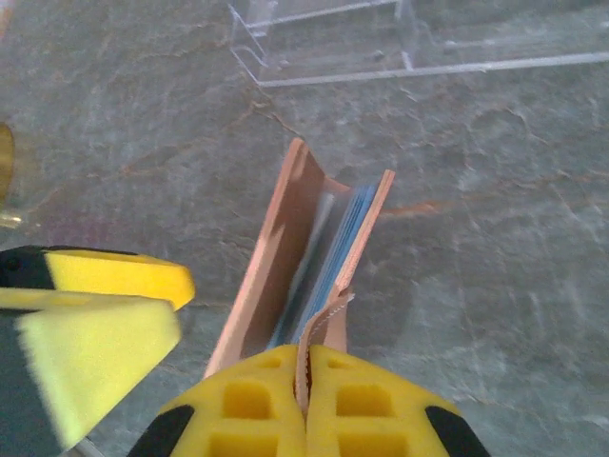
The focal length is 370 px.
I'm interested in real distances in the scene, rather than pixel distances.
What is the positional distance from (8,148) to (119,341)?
0.40 meters

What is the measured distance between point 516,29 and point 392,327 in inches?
5.81

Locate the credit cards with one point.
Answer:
[338,255]

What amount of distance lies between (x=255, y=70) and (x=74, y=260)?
0.16 metres

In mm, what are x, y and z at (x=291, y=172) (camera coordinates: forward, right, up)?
(125, -6, 18)

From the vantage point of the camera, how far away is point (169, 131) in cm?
27.3

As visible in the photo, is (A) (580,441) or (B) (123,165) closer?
(A) (580,441)

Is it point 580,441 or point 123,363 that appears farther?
point 580,441

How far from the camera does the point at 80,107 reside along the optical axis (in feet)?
1.12

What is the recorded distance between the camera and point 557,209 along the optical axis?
14.8 centimetres

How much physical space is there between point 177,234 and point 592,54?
238 mm

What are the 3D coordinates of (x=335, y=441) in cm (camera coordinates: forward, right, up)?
(5.5, 0.4, -3.2)

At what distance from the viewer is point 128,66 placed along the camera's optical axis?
317 millimetres

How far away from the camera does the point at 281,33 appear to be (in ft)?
0.78

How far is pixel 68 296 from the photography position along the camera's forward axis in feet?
0.35

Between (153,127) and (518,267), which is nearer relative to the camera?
(518,267)

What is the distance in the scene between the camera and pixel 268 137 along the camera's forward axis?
0.23 metres

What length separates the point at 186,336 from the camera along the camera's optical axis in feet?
0.74
